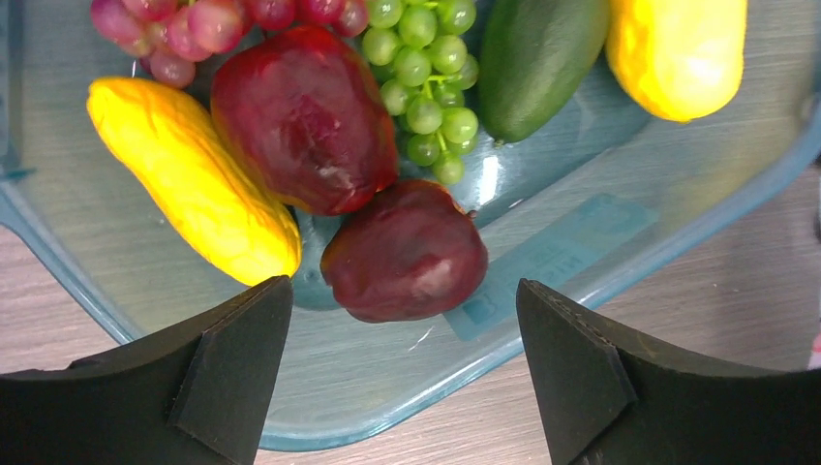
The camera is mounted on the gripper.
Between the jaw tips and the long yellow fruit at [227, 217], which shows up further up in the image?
The long yellow fruit at [227, 217]
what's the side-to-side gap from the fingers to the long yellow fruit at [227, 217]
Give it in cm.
Left 8.2 centimetres
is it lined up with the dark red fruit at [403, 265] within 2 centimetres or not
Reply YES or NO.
NO
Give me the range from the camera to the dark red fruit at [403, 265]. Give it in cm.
19.3 centimetres
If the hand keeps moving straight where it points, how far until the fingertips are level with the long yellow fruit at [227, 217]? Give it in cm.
4.9 centimetres
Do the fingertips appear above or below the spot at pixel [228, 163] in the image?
Below
